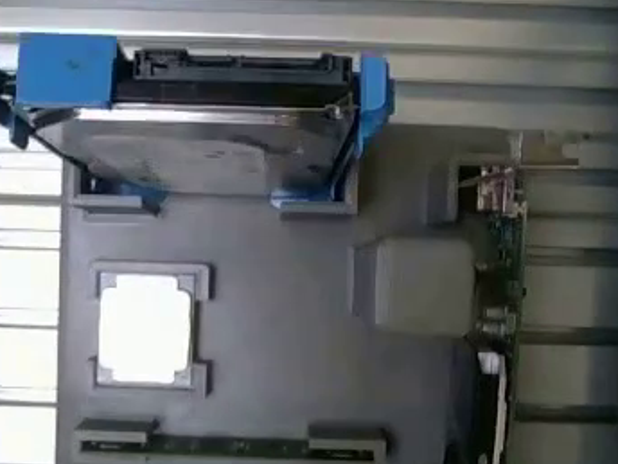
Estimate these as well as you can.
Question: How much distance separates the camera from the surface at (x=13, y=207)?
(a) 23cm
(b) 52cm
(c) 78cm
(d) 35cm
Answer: d

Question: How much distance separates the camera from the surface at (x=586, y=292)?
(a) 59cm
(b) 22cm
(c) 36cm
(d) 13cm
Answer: c

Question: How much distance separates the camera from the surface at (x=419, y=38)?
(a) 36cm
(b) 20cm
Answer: a

